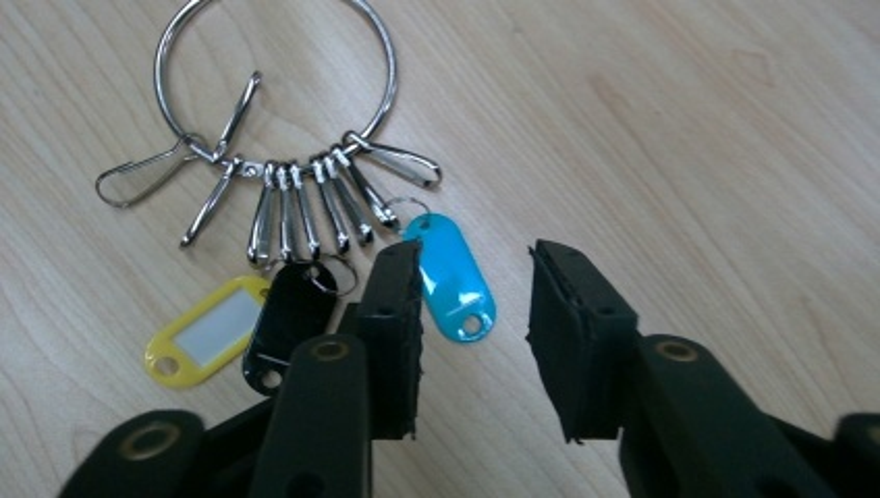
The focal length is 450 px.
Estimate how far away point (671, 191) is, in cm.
17.3
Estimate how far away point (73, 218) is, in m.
0.15
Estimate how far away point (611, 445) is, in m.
0.16
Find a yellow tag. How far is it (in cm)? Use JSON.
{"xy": [202, 339], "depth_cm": 15.2}
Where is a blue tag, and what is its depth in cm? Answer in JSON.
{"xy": [459, 299], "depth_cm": 15.9}
